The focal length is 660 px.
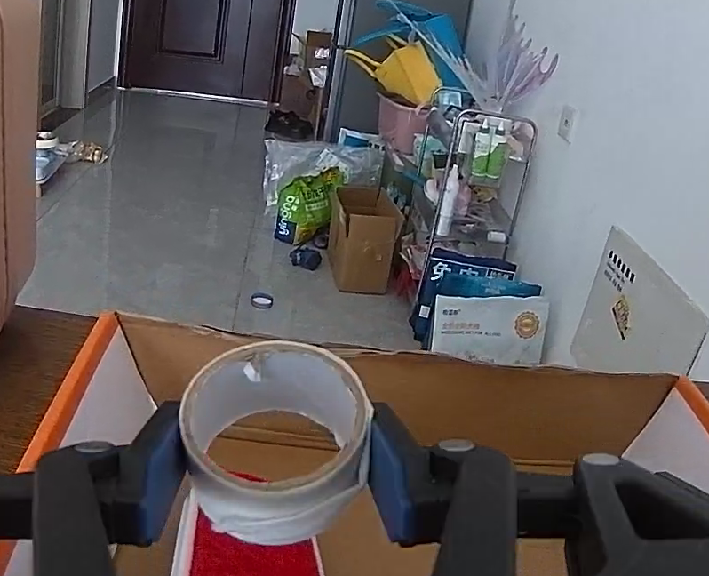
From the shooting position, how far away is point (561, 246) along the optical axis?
1.650 meters

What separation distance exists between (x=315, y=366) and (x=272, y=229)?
8.069 ft

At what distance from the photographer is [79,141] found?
3073 millimetres

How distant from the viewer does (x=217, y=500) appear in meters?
0.130

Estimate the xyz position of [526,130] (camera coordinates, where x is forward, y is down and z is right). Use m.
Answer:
(1.817, -0.441, 0.496)

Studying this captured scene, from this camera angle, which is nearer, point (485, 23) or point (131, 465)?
point (131, 465)

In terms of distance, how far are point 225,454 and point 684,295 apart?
1002 mm

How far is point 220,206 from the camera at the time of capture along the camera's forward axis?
2718mm

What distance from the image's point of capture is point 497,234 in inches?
77.56

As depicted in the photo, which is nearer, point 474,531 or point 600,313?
point 474,531

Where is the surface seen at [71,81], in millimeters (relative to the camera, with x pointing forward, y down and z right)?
(3407, -1174, -1591)

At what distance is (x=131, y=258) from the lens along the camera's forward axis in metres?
2.191

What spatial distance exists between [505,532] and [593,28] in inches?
67.77

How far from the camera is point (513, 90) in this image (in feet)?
6.729

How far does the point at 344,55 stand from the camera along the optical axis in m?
2.687

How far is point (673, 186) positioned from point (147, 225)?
1.882 meters

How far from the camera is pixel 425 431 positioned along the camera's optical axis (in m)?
0.360

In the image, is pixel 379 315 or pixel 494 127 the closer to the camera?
pixel 494 127

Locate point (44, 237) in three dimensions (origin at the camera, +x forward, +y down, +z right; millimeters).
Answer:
(2183, -173, -1097)

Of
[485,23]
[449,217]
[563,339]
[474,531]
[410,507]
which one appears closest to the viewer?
[474,531]

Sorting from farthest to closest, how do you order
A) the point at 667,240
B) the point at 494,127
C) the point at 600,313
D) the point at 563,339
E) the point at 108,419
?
the point at 494,127, the point at 563,339, the point at 600,313, the point at 667,240, the point at 108,419

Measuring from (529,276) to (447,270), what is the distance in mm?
237

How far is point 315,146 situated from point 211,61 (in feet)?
6.724
